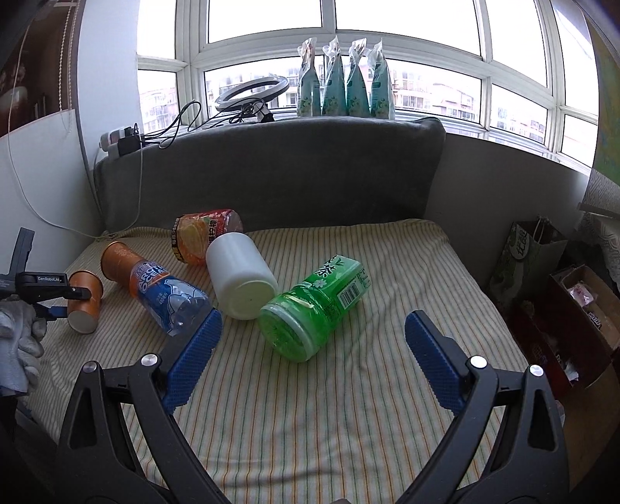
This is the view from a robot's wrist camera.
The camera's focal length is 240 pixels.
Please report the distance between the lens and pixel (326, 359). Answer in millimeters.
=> I'd estimate 215 millimeters.
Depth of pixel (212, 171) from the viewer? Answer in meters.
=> 0.424 meters or so.
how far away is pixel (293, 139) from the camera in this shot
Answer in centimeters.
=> 39.9 centimeters.
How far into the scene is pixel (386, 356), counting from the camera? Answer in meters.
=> Approximately 0.213 meters.
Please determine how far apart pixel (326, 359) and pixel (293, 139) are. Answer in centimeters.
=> approx 35.6 centimeters
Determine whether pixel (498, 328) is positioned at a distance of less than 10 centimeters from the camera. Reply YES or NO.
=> NO.
